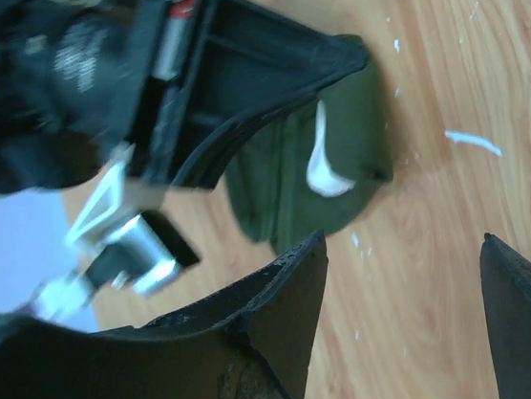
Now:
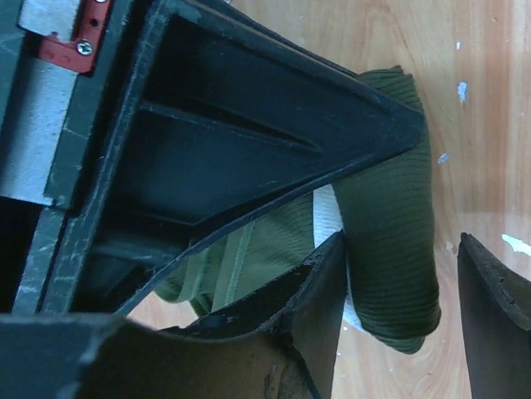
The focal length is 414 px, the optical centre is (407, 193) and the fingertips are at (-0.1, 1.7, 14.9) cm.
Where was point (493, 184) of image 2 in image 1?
[429, 98]
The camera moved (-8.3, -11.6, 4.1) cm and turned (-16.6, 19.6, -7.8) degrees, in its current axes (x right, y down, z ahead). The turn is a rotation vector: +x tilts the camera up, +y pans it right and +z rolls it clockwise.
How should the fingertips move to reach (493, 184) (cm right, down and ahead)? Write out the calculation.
Same point in image 1: (429, 98)
Lens distortion: small
Corrected for the turn = (429, 98) rotated by (16.6, -19.6, 7.8) degrees = (301, -55)
Shift in y = -55 − 184 = -239 px
Pixels from centre = -55 − 193 = -248 px
Depth = (focal length × move down − pixels from centre × move ahead) / shift = (414 × (-11.6) − (-248) × 4.1) / (-239) = (-4802.4 − (-1016.8)) / (-239) = -3785.6 / (-239) = 15.8 cm
Right of the camera = (x − centre x) × depth / focal length = (493 − 407) × 15.8 / 414 = 3.3 cm
Down from the camera = (y − centre y) × depth / focal length = (184 − 193) × 15.8 / 414 = -0.3 cm
Offset = (right, down, depth) − fingertips = (3.3, -0.3, 15.8) − (-0.1, 1.7, 14.9) = (3.4, -2.0, 0.9) cm
Would closing now pinch that exact spot? no
